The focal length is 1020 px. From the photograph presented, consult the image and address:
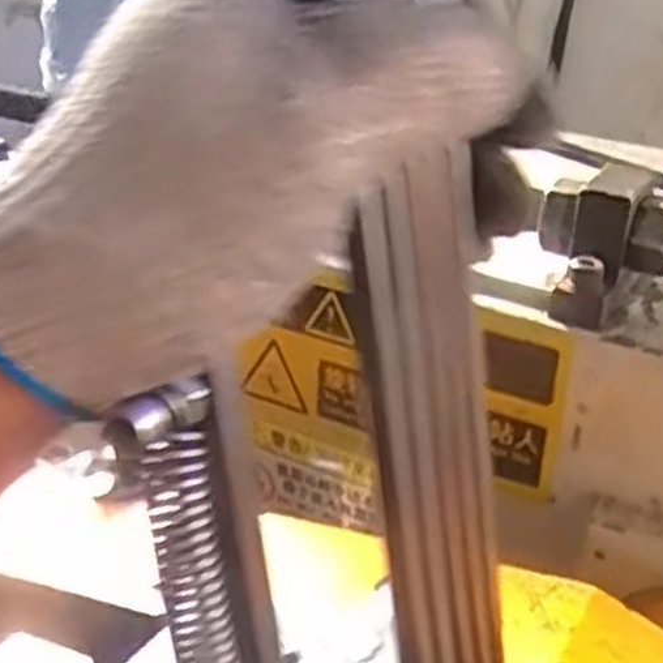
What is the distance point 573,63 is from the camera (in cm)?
179.6

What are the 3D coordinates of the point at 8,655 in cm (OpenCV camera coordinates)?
(-15.6, 15.6, 48.8)

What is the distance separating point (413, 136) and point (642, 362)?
11.67 inches

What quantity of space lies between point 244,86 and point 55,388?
7.7 centimetres

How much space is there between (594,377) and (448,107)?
0.300 meters

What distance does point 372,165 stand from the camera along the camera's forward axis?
209 millimetres

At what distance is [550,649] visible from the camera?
0.404m

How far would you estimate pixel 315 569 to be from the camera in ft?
1.732

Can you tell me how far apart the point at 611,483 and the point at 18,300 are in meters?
0.368

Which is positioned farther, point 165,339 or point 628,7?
point 628,7

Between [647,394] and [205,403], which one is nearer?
[205,403]

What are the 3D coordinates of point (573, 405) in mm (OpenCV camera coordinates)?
(117, 36, 499)

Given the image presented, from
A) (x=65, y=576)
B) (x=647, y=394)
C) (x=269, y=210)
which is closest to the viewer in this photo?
(x=269, y=210)

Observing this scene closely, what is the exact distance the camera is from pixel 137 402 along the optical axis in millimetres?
227

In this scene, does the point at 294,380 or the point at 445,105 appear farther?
the point at 294,380

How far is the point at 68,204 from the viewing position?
0.674ft

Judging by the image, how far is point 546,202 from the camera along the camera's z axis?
510 mm

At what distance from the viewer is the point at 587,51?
1771 millimetres

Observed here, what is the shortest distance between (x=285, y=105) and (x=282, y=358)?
1.259 feet

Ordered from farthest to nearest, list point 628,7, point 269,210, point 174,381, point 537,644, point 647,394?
point 628,7 > point 647,394 > point 537,644 > point 174,381 > point 269,210

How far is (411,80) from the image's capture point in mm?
211

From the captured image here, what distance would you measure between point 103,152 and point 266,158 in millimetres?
35

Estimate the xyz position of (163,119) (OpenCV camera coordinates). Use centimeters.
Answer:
(-3.4, -4.3, 20.3)
